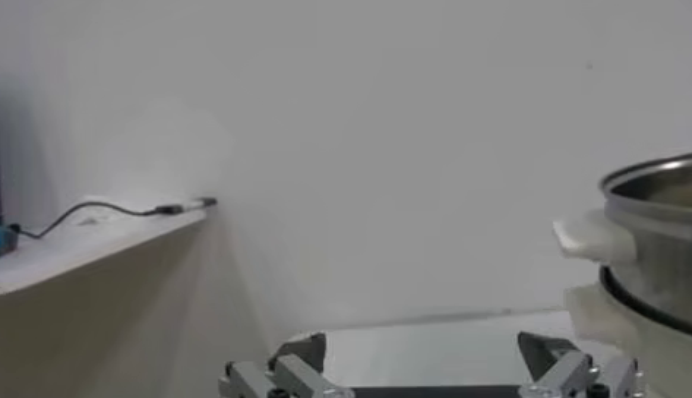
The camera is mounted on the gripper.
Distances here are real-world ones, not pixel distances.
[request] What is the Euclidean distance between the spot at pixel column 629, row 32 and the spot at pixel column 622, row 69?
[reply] My estimate is 0.043 meters.
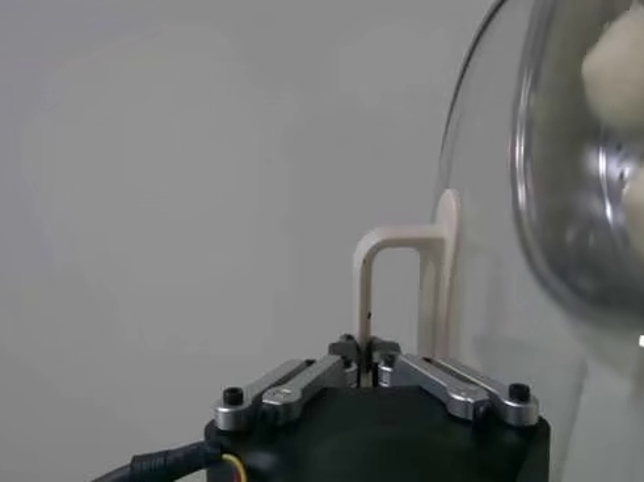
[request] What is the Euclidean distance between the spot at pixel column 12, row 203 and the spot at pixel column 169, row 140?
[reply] My estimate is 0.227 meters.
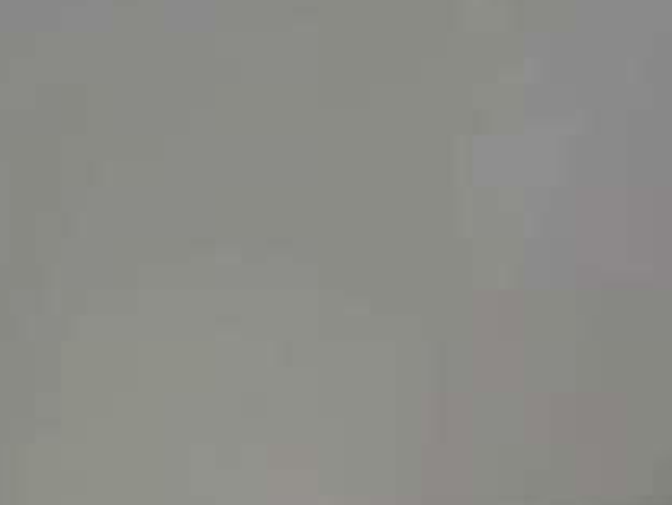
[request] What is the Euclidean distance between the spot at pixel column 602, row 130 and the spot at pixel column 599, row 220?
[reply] My estimate is 0.055 meters.
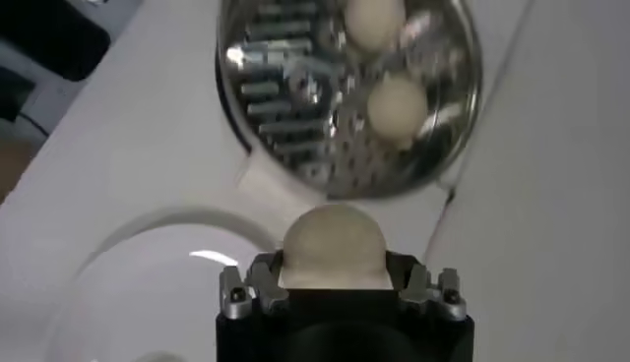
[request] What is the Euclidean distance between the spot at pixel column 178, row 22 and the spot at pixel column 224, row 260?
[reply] My estimate is 0.358 meters.
